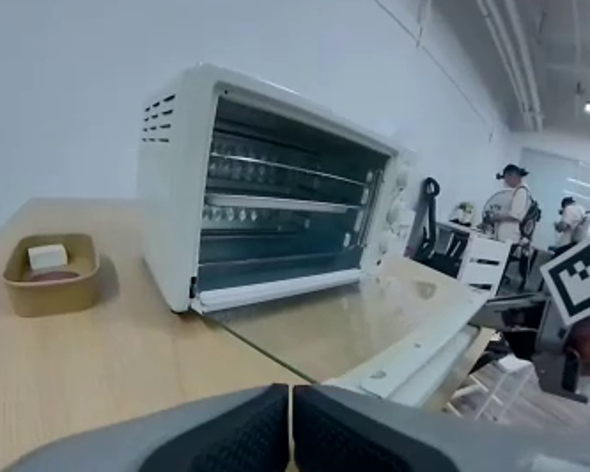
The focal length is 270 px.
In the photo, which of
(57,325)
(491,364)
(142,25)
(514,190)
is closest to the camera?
(57,325)

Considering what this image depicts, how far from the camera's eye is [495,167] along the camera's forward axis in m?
3.67

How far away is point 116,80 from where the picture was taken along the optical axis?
0.80 meters

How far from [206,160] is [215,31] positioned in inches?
42.57

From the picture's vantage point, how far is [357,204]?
1.565 feet

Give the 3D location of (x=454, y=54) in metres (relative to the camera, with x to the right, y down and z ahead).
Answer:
(1.541, -1.789, 2.139)

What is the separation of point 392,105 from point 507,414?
2.11 metres

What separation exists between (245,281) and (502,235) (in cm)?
323.7

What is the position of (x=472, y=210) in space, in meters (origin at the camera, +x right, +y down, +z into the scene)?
(2.197, -0.346, 2.994)

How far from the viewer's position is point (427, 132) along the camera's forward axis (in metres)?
2.16

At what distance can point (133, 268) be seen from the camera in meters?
0.39

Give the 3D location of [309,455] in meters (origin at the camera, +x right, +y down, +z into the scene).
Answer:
(0.006, 0.083, 0.083)

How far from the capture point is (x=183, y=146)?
23.5 centimetres

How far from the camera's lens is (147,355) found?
0.746ft

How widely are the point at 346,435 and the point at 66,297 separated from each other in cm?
32.3

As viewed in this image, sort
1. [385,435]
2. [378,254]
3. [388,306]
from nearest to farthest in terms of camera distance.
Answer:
1. [385,435]
2. [388,306]
3. [378,254]

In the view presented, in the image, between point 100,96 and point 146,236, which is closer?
point 146,236

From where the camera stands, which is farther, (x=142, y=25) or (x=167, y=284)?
(x=142, y=25)

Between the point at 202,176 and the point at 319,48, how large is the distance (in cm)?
142.2

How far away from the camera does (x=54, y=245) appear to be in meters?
0.32

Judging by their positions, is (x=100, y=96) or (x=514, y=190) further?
(x=514, y=190)

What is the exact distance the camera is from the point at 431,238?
2.40 m

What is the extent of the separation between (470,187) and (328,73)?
2.75 meters
